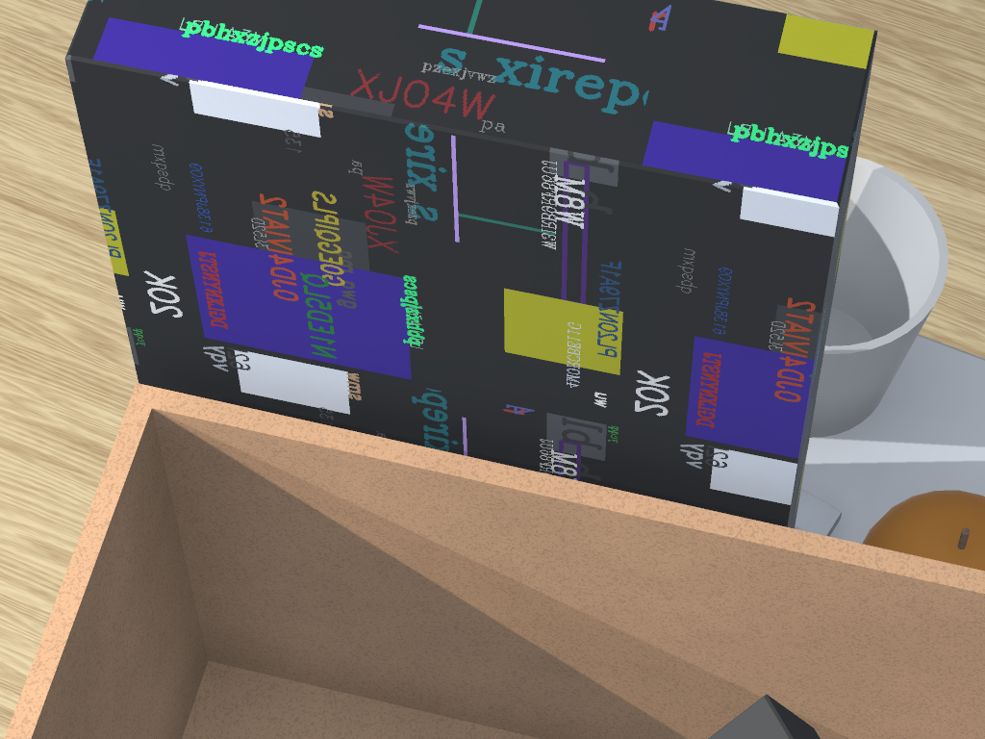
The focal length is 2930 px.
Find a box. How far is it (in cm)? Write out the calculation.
Location: (488, 223)
Endpoints: (86, 152), (835, 278)
Size in pixels = sqrt((835 - 86)^2 + (278 - 152)^2) = 760 px
Physical size: about 19.3 cm
Distance from the camera = focal length * physical size / size in pixels = 2930 * 19.3 / 760 = 74.4 cm
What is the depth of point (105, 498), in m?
0.807
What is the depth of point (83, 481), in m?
1.913
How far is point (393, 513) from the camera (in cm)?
83.9
